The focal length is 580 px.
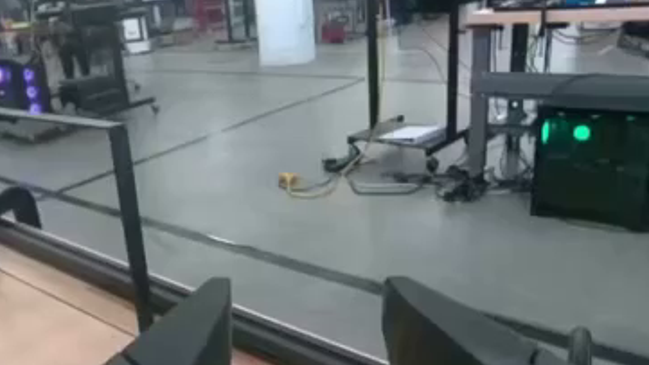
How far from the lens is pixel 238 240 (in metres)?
2.458

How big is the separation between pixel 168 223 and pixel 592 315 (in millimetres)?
1745

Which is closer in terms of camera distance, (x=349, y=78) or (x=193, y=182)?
(x=193, y=182)

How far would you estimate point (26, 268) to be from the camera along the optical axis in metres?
0.526

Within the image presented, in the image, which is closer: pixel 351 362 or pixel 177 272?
pixel 351 362

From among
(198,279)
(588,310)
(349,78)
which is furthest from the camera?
(349,78)

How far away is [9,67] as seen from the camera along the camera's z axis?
3975 mm

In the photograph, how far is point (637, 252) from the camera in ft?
7.099

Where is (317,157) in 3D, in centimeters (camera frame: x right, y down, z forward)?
(-5.2, -14.6, 345.3)

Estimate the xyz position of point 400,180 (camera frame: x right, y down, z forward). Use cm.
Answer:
(37.5, -0.8, 306.3)

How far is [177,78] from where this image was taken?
536.8 cm

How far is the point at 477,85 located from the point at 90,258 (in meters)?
2.525

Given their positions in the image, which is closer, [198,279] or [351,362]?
[351,362]

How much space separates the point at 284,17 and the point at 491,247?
10.721 feet

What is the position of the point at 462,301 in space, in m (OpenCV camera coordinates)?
(0.435, 0.380, 1.925)

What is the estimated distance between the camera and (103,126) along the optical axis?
0.301 meters

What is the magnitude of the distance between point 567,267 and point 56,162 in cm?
280.3

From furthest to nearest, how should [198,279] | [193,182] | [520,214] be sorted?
[193,182] > [520,214] > [198,279]

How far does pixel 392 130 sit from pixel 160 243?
165.2 centimetres

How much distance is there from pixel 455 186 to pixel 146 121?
99.96 inches

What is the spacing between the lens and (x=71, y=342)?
34.2cm

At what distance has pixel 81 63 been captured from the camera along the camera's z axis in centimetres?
428.4

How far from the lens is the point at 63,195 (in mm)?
2926
